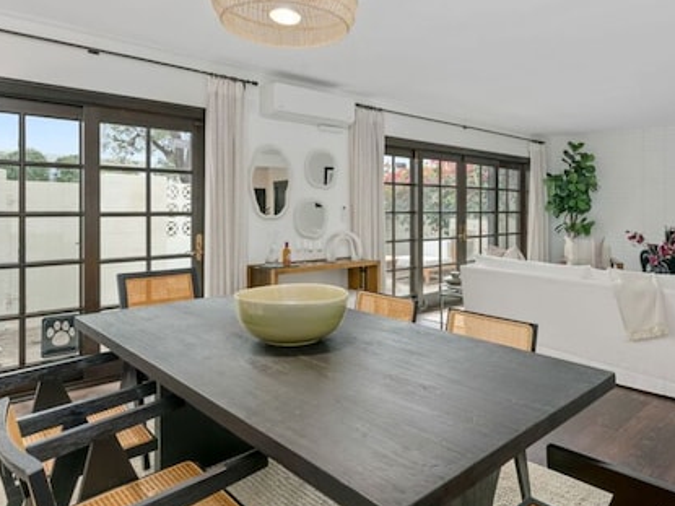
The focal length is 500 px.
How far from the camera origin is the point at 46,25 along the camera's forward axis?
10.9 feet

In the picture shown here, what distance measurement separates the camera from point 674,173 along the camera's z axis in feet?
21.1

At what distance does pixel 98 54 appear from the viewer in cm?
353

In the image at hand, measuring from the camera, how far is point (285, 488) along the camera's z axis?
2334 millimetres

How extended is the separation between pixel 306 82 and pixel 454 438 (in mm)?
4073

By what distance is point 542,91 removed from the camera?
471 cm

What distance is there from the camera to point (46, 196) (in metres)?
3.49

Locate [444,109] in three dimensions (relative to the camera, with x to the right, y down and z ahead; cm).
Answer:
(127, -168, 569)

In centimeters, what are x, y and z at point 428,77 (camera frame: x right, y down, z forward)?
(81, -156, 429)

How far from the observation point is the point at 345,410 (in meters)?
1.19

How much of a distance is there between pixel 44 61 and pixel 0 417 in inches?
115

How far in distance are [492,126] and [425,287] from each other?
242 centimetres

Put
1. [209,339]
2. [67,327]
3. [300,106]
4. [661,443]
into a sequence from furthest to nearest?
1. [300,106]
2. [67,327]
3. [661,443]
4. [209,339]

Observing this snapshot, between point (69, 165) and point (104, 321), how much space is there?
185 cm

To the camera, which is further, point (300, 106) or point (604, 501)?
point (300, 106)

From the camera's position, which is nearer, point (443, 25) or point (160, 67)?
point (443, 25)

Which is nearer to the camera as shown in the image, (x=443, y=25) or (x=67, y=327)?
(x=443, y=25)

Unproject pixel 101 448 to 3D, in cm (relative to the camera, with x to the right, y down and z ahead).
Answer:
(-69, 58, 160)

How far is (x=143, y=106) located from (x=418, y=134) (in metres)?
3.02

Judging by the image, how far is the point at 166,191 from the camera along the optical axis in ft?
13.0

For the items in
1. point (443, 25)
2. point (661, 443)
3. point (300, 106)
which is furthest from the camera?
point (300, 106)

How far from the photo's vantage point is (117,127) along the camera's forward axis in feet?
12.2

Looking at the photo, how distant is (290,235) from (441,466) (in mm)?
3793
